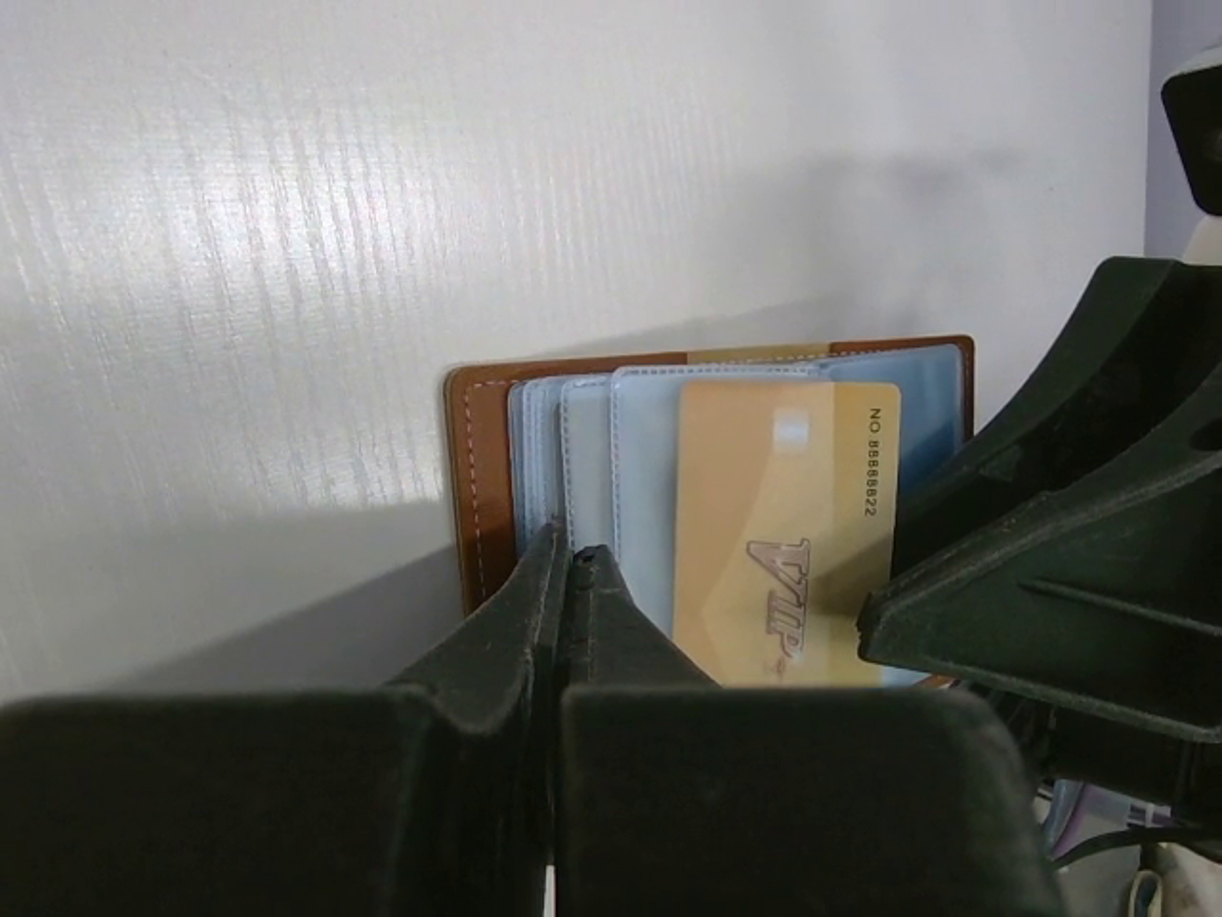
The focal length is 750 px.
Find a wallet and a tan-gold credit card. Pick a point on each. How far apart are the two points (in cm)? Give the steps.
Wallet: pixel (482, 392), depth ≈ 14.3 cm
Tan-gold credit card: pixel (787, 463), depth ≈ 16.0 cm
Offset across the image ≈ 6.4 cm
Depth offset = 16.0 − 14.3 = 1.7 cm
Total distance = √(offset across the image² + depth offset²) = √(6.4² + 1.7²) = 6.6 cm
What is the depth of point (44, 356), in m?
0.097
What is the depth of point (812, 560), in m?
0.163
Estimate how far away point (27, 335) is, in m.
0.095
